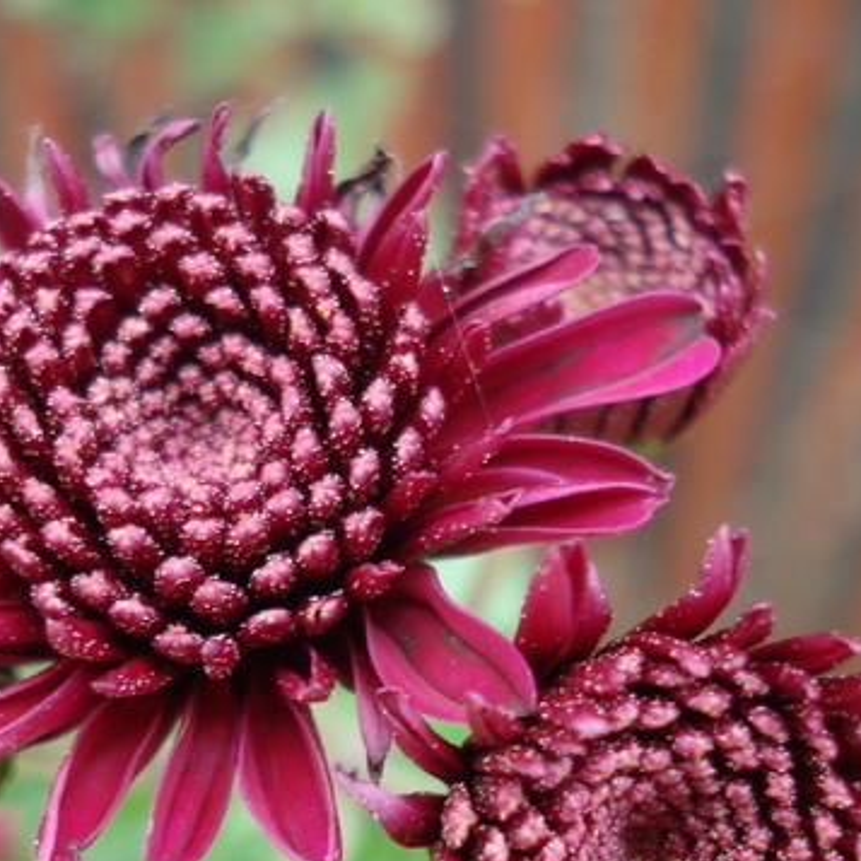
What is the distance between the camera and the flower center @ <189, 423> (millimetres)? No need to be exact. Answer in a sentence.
The flower center @ <189, 423> appears at a camera distance of 105 millimeters.

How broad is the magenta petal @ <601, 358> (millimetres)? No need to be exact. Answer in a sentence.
The real-world width of the magenta petal @ <601, 358> is close to 5 millimeters.

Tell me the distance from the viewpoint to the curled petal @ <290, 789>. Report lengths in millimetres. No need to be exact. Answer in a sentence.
In camera coordinates, the curled petal @ <290, 789> has a depth of 98 millimeters.

